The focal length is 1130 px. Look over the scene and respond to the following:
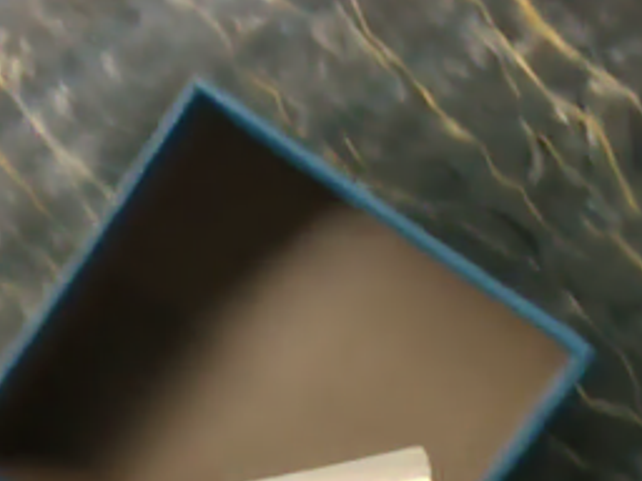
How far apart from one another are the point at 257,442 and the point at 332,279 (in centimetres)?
6.6

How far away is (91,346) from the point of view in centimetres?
41.0

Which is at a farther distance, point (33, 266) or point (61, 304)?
point (33, 266)

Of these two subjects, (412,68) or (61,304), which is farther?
(412,68)

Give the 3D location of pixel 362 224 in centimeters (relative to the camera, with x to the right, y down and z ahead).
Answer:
(1.5, -0.6, 40.3)

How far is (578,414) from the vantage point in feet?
1.32

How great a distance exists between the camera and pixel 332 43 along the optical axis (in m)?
0.41

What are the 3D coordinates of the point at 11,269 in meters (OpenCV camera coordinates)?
(-0.113, 0.011, 0.416)

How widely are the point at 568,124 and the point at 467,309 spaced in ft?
0.24

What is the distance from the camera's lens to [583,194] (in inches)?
15.73

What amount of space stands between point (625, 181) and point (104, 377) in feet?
0.65

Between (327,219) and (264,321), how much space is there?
0.04m

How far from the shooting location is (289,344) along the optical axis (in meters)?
0.41

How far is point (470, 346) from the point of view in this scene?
15.80 inches

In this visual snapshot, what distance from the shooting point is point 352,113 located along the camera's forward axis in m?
0.41

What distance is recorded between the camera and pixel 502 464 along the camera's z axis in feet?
1.12

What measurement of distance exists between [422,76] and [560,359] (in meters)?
0.11

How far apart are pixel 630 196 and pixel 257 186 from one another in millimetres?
132

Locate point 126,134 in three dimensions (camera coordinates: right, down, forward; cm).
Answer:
(-7.0, -3.8, 41.1)

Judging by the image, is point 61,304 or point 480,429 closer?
point 61,304

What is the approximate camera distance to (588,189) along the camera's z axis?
1.310ft
